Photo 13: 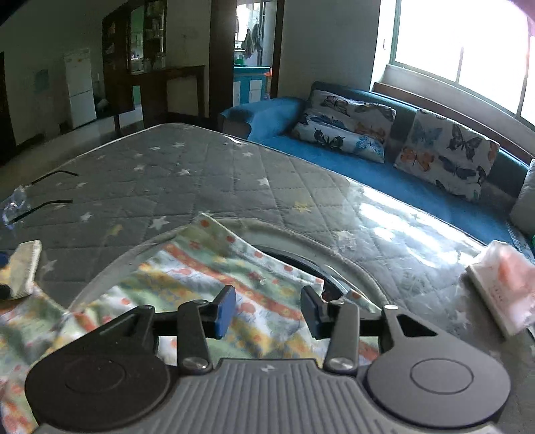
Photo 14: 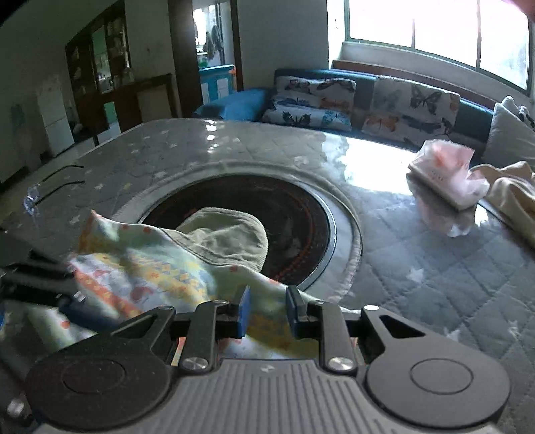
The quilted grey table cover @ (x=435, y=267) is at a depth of 0.21 m.
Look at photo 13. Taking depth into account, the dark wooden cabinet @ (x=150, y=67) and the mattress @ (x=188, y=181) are 2.92 m apart.
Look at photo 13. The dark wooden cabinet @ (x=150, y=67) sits 2.24 m from the camera.
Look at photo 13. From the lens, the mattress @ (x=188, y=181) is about 0.38 m away.
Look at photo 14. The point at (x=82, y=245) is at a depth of 0.23 m.
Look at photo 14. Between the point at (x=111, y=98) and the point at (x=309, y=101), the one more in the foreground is the point at (x=309, y=101).
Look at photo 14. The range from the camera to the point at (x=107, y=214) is 0.31 m.
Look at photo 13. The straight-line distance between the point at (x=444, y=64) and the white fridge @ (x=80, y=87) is 5.02 m.
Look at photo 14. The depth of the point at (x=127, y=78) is 2.27 m.
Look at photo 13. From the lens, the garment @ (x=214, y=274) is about 0.24 m away.
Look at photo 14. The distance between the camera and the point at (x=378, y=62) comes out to 1.76 m.
